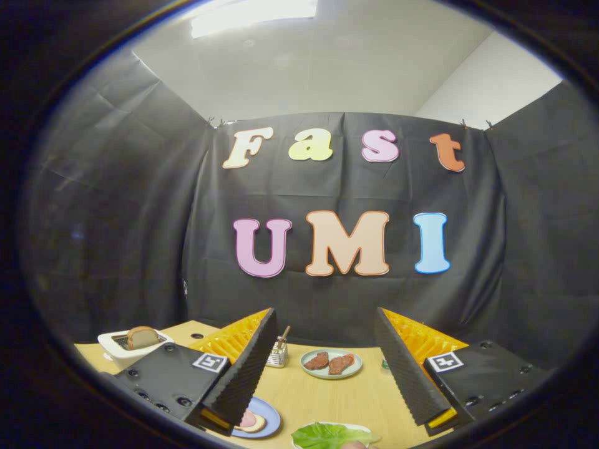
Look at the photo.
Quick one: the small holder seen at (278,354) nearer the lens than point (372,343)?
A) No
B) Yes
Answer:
B) Yes
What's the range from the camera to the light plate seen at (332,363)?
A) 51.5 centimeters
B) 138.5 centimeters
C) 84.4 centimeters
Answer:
A) 51.5 centimeters
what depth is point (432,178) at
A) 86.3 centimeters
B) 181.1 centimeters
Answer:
A) 86.3 centimeters
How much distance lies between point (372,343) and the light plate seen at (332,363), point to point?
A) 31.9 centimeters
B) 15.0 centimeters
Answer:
A) 31.9 centimeters
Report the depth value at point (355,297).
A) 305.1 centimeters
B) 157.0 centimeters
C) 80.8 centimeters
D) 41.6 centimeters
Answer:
C) 80.8 centimeters
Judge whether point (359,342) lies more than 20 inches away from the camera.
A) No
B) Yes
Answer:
B) Yes
